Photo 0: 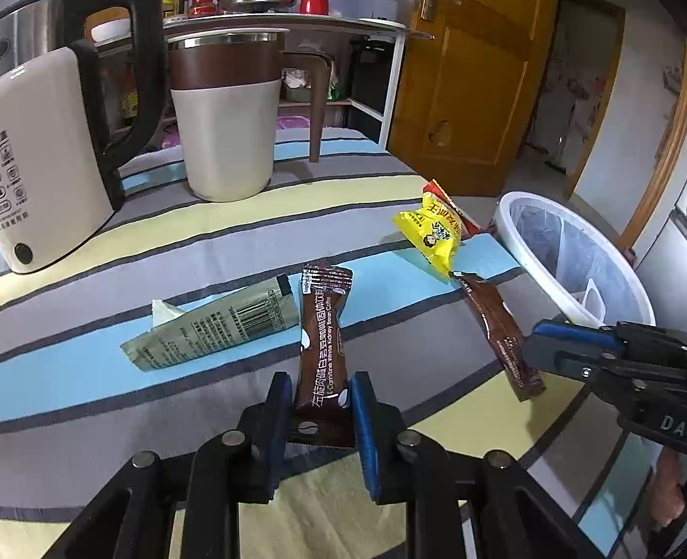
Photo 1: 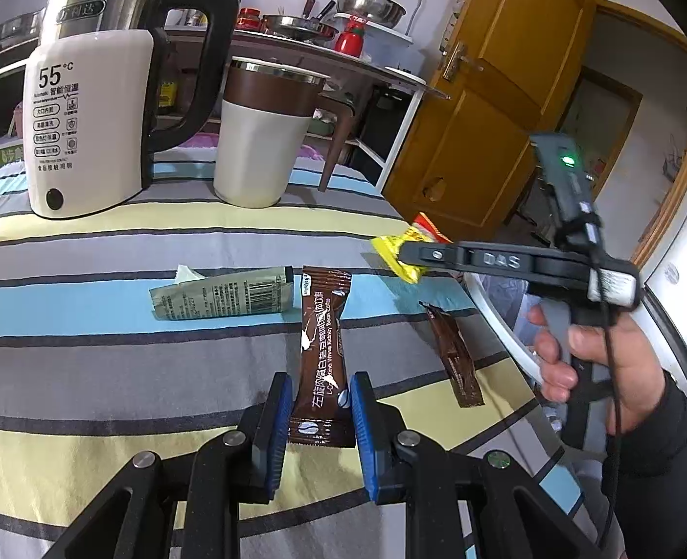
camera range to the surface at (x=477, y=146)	1.184 metres
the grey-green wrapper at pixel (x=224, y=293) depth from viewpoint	0.156 metres
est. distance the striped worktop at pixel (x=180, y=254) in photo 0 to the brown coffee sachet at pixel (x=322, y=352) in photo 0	0.119 metres
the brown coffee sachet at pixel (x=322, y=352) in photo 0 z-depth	0.128 metres
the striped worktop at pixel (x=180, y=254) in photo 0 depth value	0.175 metres
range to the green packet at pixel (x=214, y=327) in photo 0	0.122 metres
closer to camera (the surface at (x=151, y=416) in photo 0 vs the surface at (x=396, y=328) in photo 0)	The surface at (x=151, y=416) in photo 0
